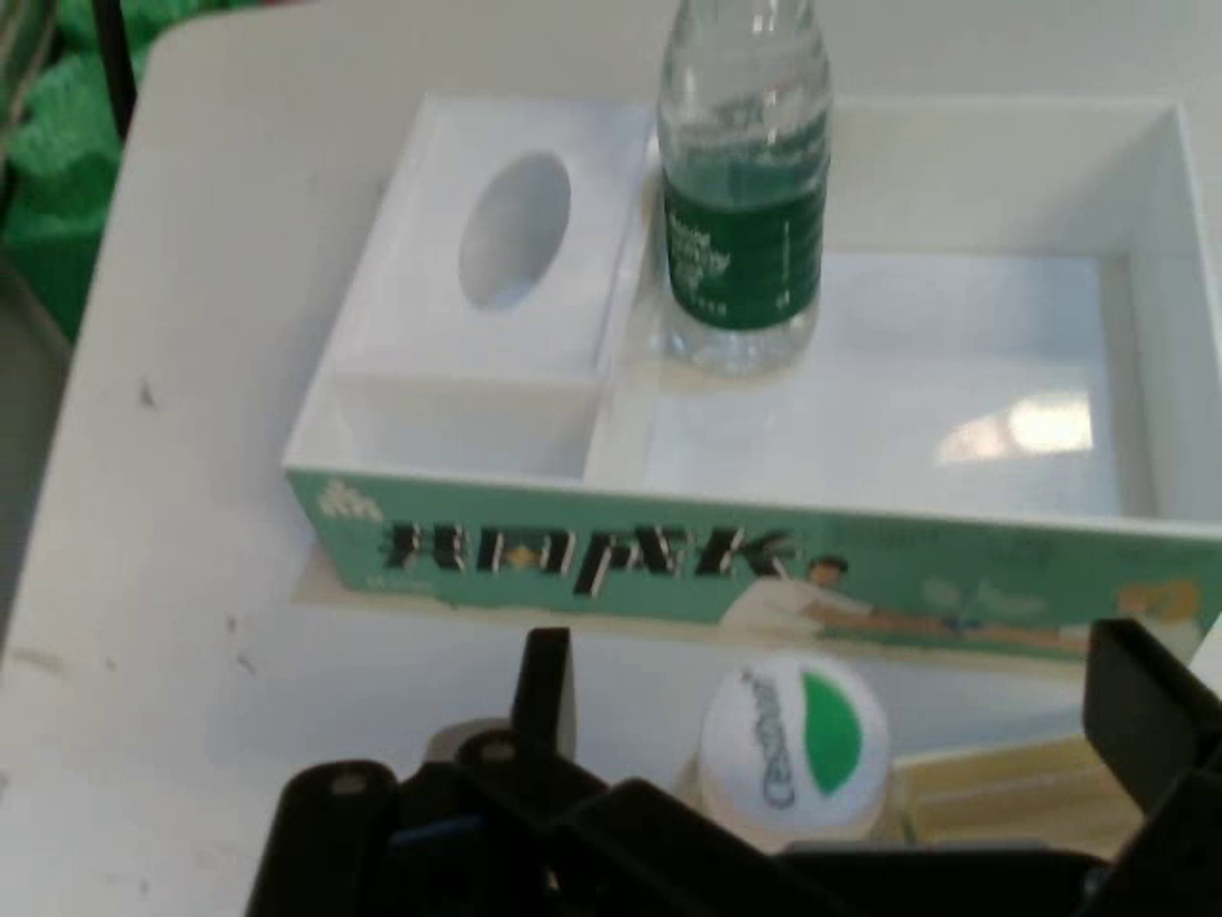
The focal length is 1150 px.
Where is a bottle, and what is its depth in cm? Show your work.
Location: (745, 100)
Opposite edges: (665, 187), (825, 187)
Size in pixels = 825 - 665 = 160 px
True size ≈ 5.7 cm
Distance = focal length · true size / size in pixels = 1150 · 5.7 / 160 = 41.0 cm
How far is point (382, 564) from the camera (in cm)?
42.9
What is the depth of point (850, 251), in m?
0.520
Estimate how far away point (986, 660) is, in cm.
40.4
